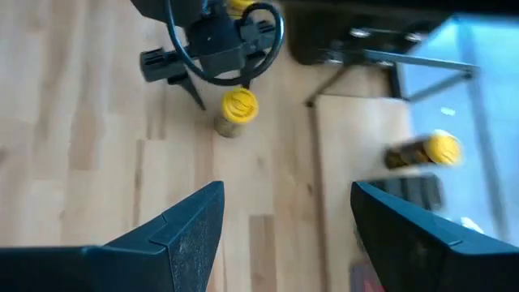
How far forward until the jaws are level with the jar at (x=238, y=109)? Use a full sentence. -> The remaining forward travel before the fingers are even with the jar at (x=238, y=109) is 24 centimeters.
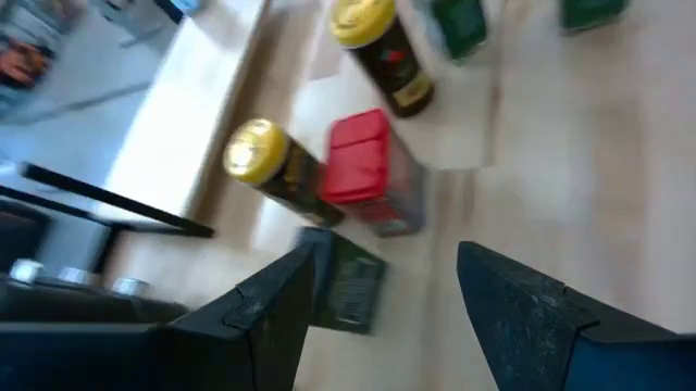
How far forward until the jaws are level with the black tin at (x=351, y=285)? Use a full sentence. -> The remaining forward travel before the fingers are even with the black tin at (x=351, y=285) is 10 centimeters.
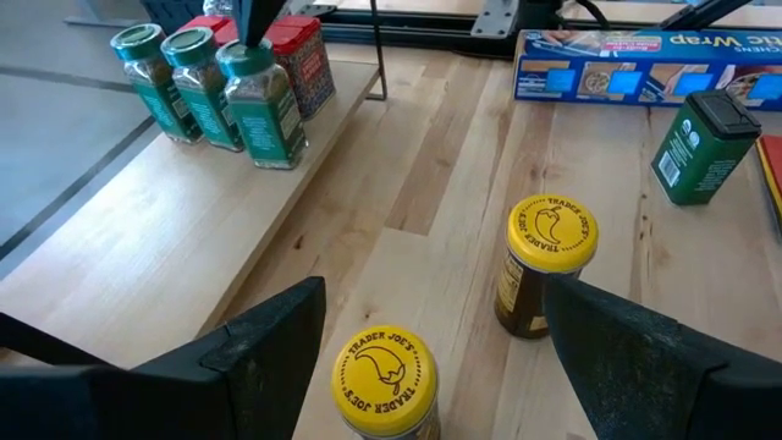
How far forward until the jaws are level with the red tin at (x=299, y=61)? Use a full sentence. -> The remaining forward travel before the fingers are even with the red tin at (x=299, y=61) is 32 centimeters.
